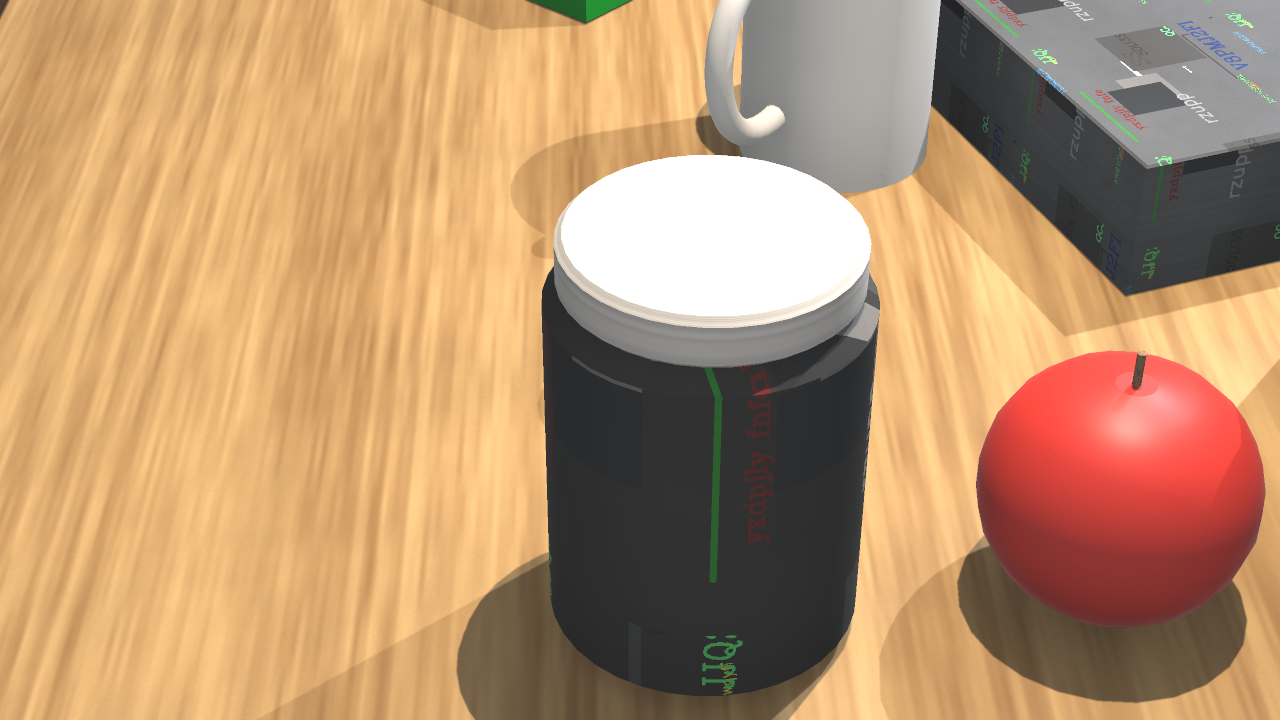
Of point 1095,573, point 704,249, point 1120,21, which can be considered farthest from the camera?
point 1120,21

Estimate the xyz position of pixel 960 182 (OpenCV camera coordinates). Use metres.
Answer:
(0.120, -0.067, 0.789)

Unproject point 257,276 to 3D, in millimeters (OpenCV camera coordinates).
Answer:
(-134, -29, 735)

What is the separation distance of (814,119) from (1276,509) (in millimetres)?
227

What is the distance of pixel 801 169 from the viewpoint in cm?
78.0

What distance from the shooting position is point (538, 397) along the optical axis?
2.225 feet

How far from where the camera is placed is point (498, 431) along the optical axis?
0.664 m

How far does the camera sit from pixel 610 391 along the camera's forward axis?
1.678 feet

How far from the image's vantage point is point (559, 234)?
525 mm

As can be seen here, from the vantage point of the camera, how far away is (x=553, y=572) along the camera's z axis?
22.67 inches

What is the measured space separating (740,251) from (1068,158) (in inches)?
10.32

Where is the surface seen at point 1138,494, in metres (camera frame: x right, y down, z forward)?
(0.129, 0.035, 0.546)

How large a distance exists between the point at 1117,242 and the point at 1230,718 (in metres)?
0.211

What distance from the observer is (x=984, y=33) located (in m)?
0.783

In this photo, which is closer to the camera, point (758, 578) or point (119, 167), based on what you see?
point (758, 578)

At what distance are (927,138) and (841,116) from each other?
51 millimetres

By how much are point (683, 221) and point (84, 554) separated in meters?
0.214

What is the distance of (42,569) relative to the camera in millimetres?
610

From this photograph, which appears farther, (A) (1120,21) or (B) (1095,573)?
(A) (1120,21)

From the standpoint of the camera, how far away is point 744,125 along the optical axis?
755 millimetres

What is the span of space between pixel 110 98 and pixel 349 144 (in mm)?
106

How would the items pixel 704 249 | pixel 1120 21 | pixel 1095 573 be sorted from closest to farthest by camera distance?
1. pixel 704 249
2. pixel 1095 573
3. pixel 1120 21
